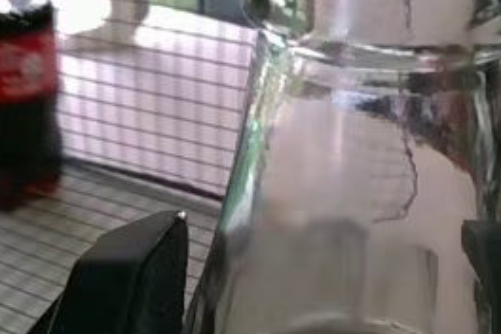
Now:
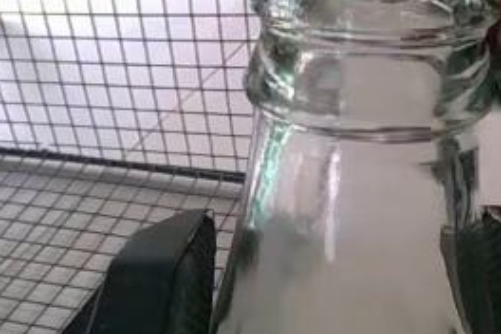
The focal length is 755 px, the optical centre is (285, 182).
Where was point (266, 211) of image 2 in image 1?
moved
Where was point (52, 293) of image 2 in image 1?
hidden
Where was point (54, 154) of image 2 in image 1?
[192, 188]
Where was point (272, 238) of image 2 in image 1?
moved
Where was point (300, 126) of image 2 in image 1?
moved
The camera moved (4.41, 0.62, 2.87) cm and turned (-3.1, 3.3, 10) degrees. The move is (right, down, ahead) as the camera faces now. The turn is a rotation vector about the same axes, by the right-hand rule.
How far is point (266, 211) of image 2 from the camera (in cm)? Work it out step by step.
In image 1: it moved, so can't triangulate
Depth ≈ 9.3 cm
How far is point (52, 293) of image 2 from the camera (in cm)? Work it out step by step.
In image 1: hidden, so can't triangulate
Depth ≈ 30.1 cm
